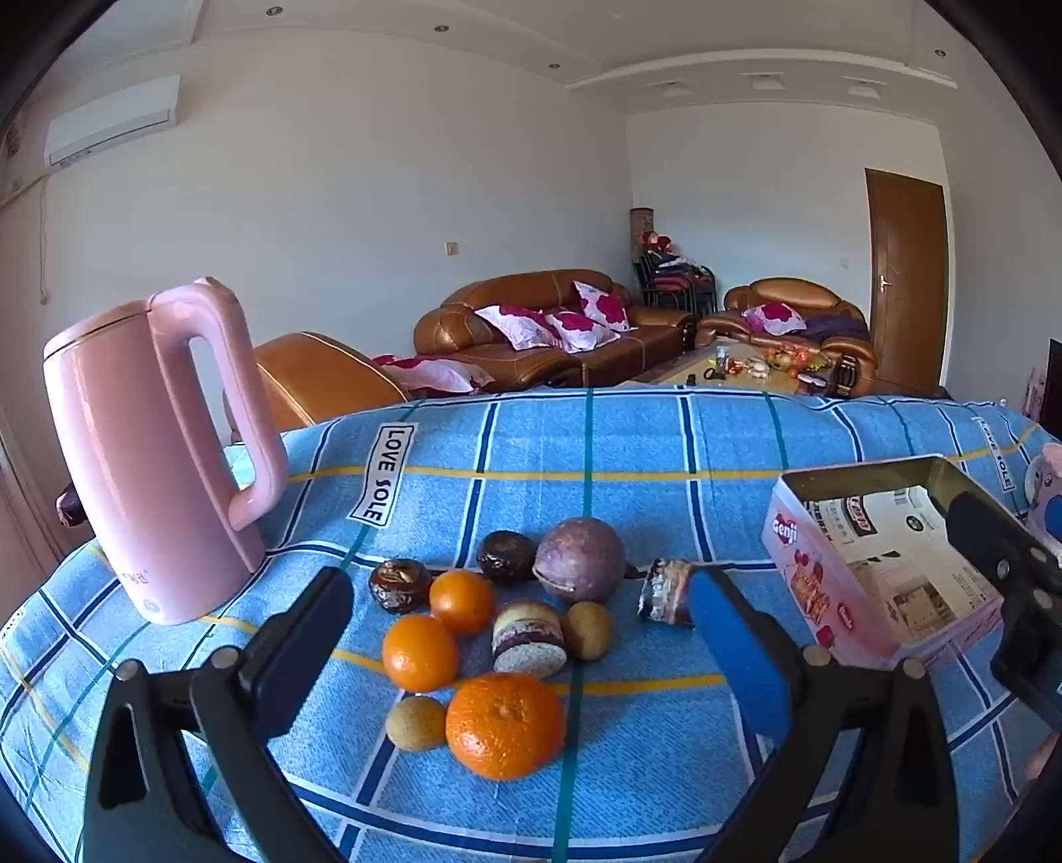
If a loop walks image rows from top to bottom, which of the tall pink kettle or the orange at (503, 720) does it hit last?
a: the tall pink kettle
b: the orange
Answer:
b
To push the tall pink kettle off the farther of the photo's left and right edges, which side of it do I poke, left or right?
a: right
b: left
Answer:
b
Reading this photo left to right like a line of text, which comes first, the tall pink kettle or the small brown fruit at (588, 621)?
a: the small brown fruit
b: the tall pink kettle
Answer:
b
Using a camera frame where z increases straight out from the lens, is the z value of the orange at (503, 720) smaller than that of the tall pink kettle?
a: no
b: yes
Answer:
b
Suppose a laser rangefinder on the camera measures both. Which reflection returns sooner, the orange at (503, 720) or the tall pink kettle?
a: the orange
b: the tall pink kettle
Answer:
a
